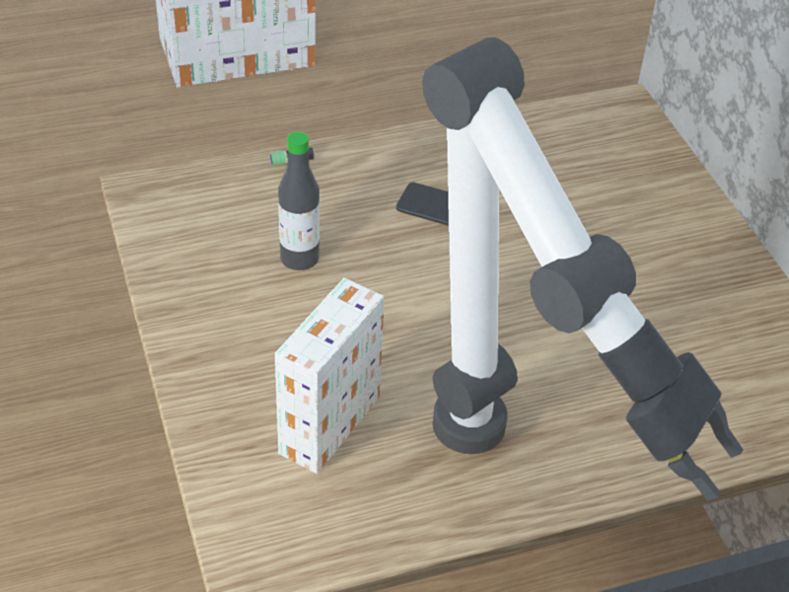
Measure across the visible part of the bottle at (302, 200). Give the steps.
True span ≈ 5.8 cm
Edge pixels: (278, 200), (319, 200)
Apparent span = 319 - 278 = 41 px
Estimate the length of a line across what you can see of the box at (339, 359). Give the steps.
True span ≈ 21.9 cm
Edge pixels: (278, 435), (383, 305)
Apparent span = √((383 - 278)² + (435 - 305)²) = 167 px
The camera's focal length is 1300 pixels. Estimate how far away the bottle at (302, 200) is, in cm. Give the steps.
Distance = focal length · true span / apparent span = 1300 · 5.8 / 41 = 183.9 cm
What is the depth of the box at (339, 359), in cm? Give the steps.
Distance = focal length · true span / apparent span = 1300 · 21.9 / 167 = 170.5 cm
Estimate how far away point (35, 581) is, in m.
2.269
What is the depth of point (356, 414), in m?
1.745
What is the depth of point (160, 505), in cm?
239.2
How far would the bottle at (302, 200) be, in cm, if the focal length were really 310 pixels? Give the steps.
Distance = focal length · true span / apparent span = 310 · 5.8 / 41 = 43.9 cm
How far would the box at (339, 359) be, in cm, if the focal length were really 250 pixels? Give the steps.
Distance = focal length · true span / apparent span = 250 · 21.9 / 167 = 32.8 cm
